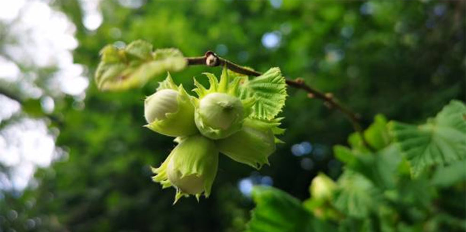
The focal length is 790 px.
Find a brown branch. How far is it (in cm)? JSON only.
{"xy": [293, 83], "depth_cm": 31.5}
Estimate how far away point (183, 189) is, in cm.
26.7
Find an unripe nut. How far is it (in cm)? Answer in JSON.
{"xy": [219, 115], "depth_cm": 25.2}
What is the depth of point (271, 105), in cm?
27.0
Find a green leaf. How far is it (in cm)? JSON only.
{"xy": [134, 65], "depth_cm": 25.1}
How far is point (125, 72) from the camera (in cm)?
24.8
